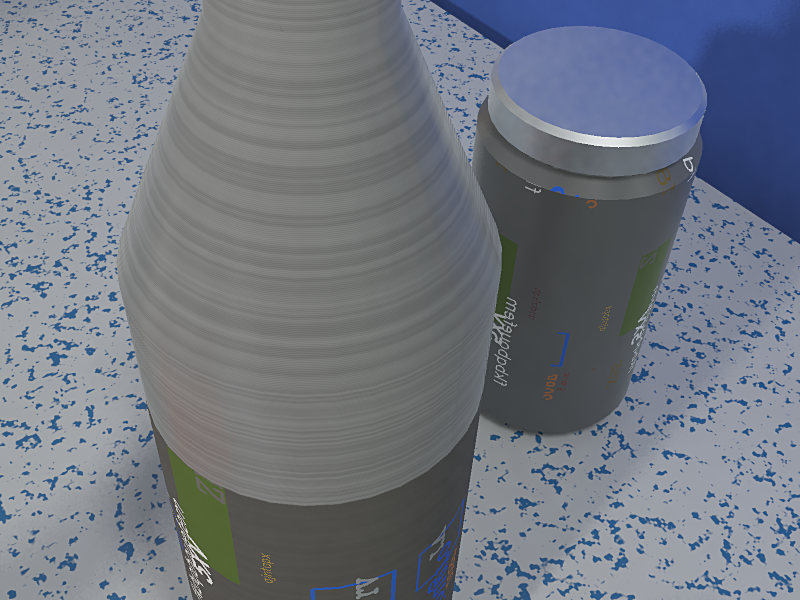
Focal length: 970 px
### From the camera, how far is point <699, 325>?
44.1cm

### Does the gap between the lens and the jar at <581, 213> exceed 10cm? Answer yes or no.
Yes

### Not the pixel distance, the real one: how far is point <699, 325> from the jar at <581, 213>?
16.0cm

### Am I right that point <190, 415> is closer to the camera than point <667, 219>, or not? Answer yes or no.
Yes

### Less than 13cm from the camera: is that where point <295, 374> is? Answer yes or no.
No

